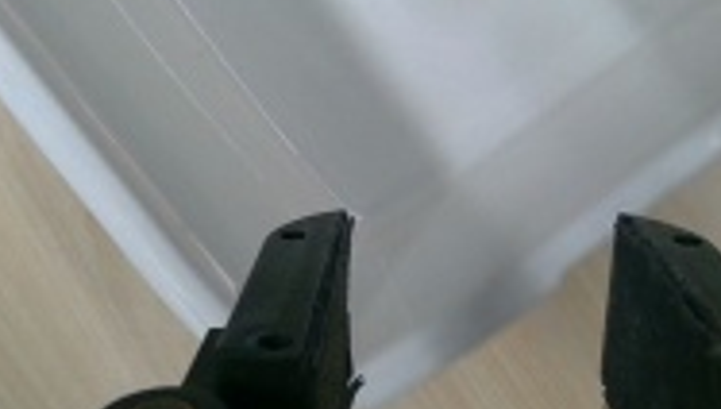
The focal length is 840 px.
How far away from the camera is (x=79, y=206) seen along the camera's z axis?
26.8cm

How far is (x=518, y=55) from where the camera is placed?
257 millimetres

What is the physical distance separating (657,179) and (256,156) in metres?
0.16

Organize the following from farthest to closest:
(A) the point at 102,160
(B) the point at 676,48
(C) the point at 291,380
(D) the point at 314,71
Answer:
(D) the point at 314,71
(B) the point at 676,48
(A) the point at 102,160
(C) the point at 291,380

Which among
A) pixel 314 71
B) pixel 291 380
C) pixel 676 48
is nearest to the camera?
pixel 291 380

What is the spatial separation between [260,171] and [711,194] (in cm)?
14.3

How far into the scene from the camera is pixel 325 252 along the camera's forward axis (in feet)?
0.32

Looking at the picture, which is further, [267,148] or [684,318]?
[267,148]

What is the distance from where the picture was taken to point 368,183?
263 mm

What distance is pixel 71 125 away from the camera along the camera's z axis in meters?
0.13

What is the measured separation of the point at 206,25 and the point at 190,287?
144 mm

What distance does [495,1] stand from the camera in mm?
256

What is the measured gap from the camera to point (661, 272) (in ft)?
0.29

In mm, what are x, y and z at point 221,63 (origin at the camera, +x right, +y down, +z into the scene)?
(-42, -43, 261)

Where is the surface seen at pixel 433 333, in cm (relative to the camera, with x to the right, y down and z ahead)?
(1.2, 2.0, 13.2)

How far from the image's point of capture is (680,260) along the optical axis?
0.09m

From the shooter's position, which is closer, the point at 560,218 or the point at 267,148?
the point at 560,218

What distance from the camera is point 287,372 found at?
7.6 cm

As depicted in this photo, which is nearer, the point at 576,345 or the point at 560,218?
the point at 560,218

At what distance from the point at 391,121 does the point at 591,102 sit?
61 mm

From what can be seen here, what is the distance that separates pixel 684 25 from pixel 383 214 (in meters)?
0.11

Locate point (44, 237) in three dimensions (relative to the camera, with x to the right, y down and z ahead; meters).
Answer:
(-0.100, 0.010, 0.270)

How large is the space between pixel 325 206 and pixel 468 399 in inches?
3.09
